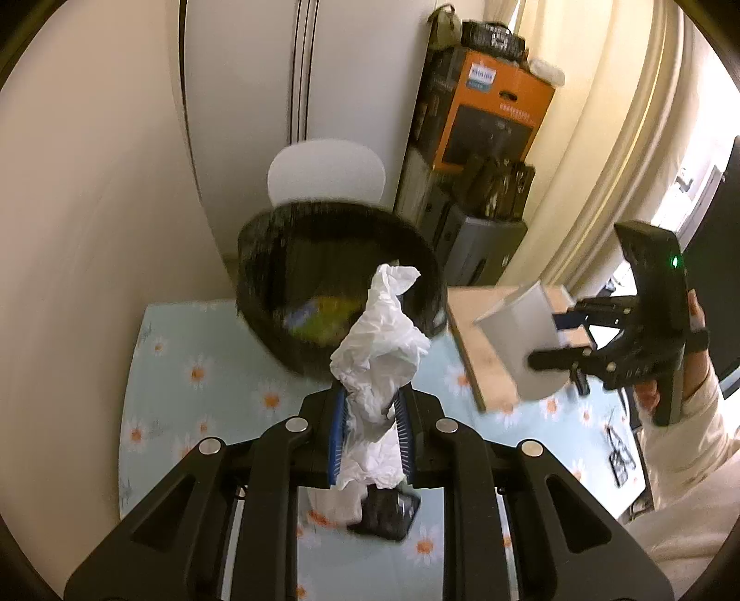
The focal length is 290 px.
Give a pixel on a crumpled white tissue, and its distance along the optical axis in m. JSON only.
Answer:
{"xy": [379, 352], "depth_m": 0.104}

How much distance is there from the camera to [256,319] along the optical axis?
10.07 inches

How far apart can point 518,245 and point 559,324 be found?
1.01 metres

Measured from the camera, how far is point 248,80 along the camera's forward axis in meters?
0.80

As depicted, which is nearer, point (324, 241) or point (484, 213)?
point (324, 241)

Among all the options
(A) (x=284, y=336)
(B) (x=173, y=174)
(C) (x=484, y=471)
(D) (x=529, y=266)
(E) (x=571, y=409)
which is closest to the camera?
(C) (x=484, y=471)

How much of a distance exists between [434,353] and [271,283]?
28.8cm

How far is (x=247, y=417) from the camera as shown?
0.36 meters

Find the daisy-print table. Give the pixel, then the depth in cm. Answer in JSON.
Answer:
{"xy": [194, 369], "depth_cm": 38.6}

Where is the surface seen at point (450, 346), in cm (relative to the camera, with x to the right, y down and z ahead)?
(14.2, 8.0, 48.5)

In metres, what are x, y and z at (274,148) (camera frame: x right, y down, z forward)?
(-0.416, -0.668, 1.068)

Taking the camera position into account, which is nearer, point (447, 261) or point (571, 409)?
point (571, 409)

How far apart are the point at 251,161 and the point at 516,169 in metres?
1.10

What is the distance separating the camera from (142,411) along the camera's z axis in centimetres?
31.8

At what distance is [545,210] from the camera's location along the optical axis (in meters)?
0.94

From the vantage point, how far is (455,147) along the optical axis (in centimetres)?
94.9

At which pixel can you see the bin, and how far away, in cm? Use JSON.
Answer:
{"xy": [337, 281], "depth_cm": 47.2}

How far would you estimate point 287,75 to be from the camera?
82.3 centimetres

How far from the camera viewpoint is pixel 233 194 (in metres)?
1.19

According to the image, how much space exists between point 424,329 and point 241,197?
1.27 metres
